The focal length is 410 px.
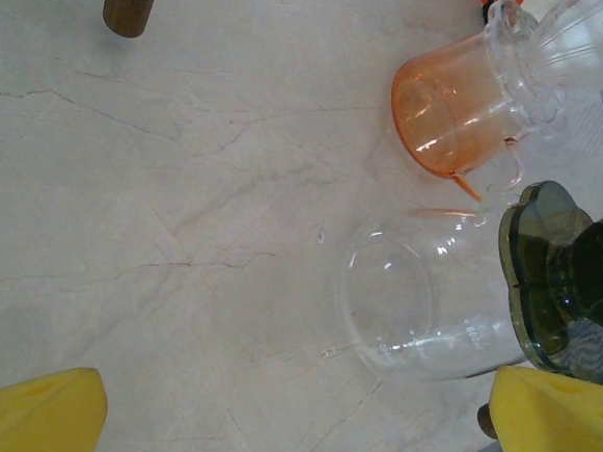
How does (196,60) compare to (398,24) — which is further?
(398,24)

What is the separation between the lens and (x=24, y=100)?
180mm

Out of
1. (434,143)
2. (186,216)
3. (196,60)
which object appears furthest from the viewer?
(434,143)

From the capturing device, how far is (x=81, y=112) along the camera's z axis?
19.3 cm

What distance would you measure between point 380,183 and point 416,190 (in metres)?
0.040

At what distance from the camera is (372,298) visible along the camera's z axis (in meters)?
0.273

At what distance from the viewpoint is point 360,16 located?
336 millimetres

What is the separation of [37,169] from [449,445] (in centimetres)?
30.5

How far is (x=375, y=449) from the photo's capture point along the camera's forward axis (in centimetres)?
24.6

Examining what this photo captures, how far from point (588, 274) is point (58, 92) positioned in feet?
0.805

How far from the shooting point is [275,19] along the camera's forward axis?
0.918ft

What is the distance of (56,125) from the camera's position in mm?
185

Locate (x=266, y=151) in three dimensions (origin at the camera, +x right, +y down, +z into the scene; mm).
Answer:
(-22, -46, 250)

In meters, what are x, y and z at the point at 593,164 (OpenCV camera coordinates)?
(0.400, -0.084, 0.562)

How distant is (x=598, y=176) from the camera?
0.563 m

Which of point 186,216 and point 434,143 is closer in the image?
point 186,216

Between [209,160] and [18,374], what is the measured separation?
13.3 centimetres

